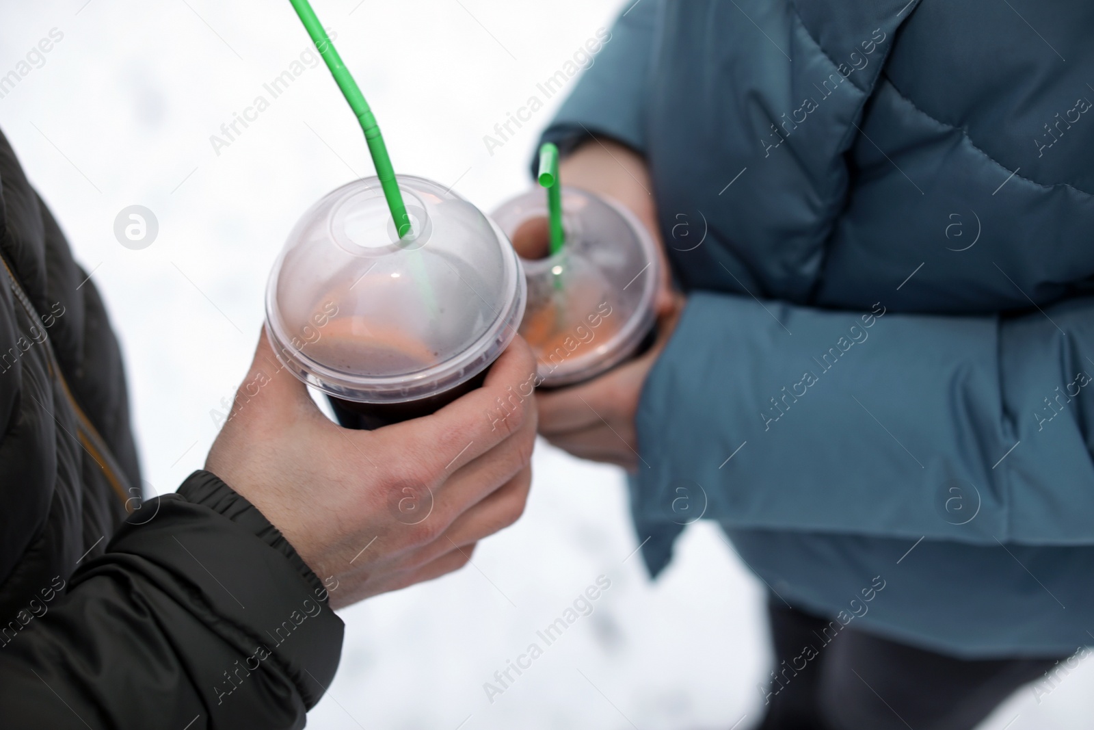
### How far are the jacket sleeve cuff at pixel [246, 520] and the plastic cup with domed lid at pixel [393, 300] from each other? Tell me briefly.
~10.2 centimetres

### how far apart the second green straw at pixel [552, 195] and pixel [1073, 177]
Tell me briefly.
~21.2 centimetres

### depth check: the plastic cup with domed lid at pixel [393, 300] vs the second green straw at pixel [552, 195], which is farther
Tell me briefly.
It's the second green straw.

### Is the gap between the camera and the jacket sleeve cuff at pixel [246, 520] smaller than 100 centimetres? Reply YES or NO.
YES

### Give me the depth of pixel [1006, 516]. Tell me briefly.
47.5 centimetres.

### I want to know how far pixel [1080, 19] is from the camera. Tell me briefly.
41.8 centimetres from the camera.

### Let me check the distance from pixel [219, 551] to pixel [1080, 19]. Tell me briefly.
roughly 37.2 centimetres

